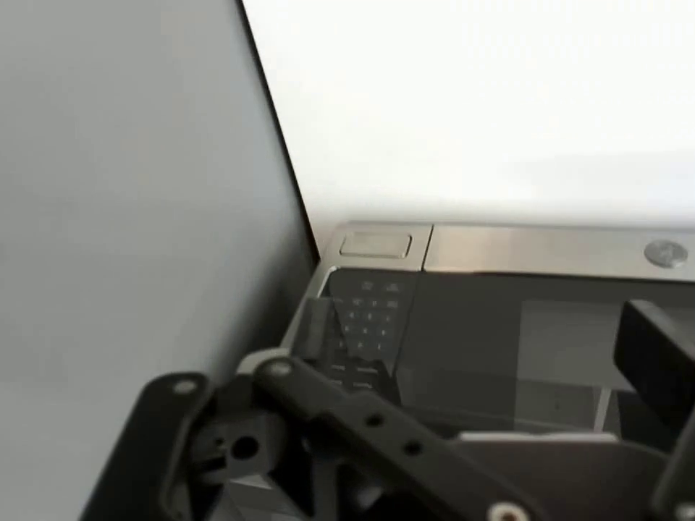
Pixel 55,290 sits 32 cm from the camera.
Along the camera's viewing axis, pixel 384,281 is 48 cm out.
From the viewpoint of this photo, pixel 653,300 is 42 cm away.
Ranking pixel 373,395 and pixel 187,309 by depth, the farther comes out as pixel 187,309.
